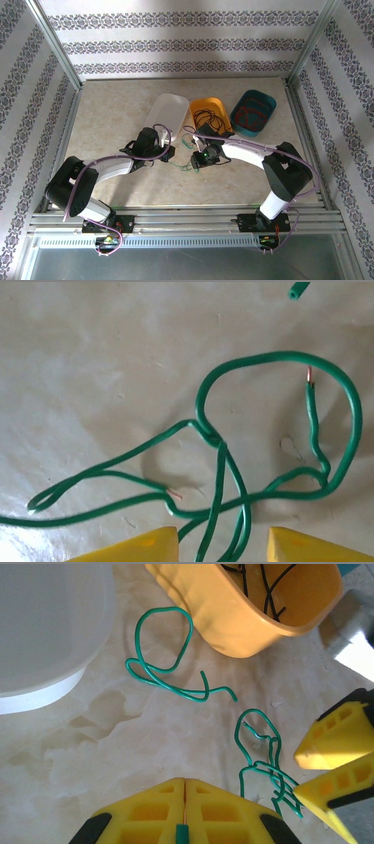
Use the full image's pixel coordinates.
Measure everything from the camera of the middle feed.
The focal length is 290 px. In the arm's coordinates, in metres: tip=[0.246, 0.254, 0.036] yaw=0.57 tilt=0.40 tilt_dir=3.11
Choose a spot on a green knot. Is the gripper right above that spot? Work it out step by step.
Green knot: at (221, 444)
Going straight down, the gripper lands at: (242, 507)
Error right in the image ~ -0.009 m
Error up in the image ~ 0.025 m
Image right, in the arm's axes = (cos(yaw), sin(yaw)) = (cos(0.57), sin(0.57)) = (0.842, 0.540)
Image up, in the arm's axes = (-sin(yaw), cos(yaw)) = (-0.540, 0.842)
Move = error right * image right + error up * image up = -0.009 * (0.842, 0.540) + 0.025 * (-0.540, 0.842) = (-0.021, 0.016) m
New position = tip + move = (0.246, 0.254) + (-0.021, 0.016) = (0.225, 0.270) m
Distance to move = sqrt((-0.021)**2 + 0.016**2) = 0.026 m
Lined up (within 0.02 m)? 0.026 >= 0.02, so no
